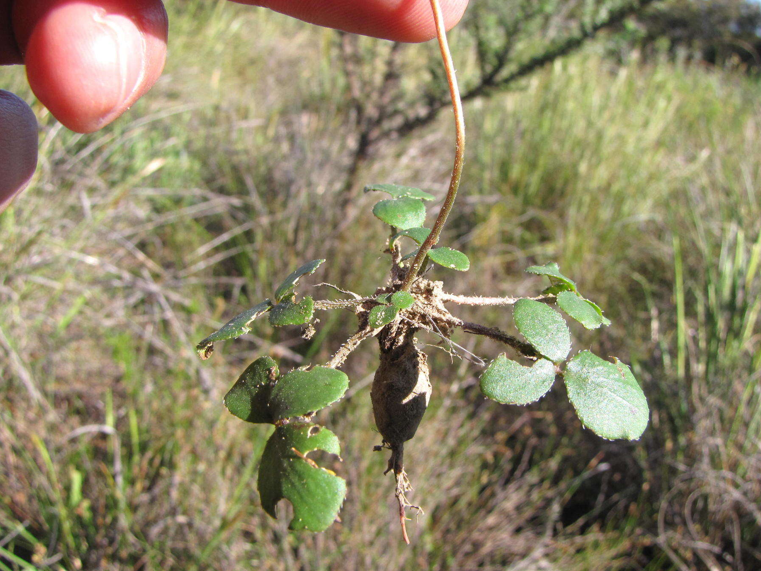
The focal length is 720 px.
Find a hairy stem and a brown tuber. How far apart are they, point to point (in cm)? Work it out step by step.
Hairy stem: at (485, 300), depth ≈ 9.7 cm
Brown tuber: at (399, 391), depth ≈ 10.2 cm
Offset across the image ≈ 1.7 cm
Depth offset = 10.2 - 9.7 = 0.5 cm
Total distance = √(offset across the image² + depth offset²) = √(1.7² + 0.5²) = 1.8 cm
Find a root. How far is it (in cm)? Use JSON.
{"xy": [404, 501], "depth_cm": 10.3}
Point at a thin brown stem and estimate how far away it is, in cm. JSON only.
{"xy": [497, 337], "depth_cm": 9.5}
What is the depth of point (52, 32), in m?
0.124
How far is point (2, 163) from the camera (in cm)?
13.9
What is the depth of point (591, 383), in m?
0.089
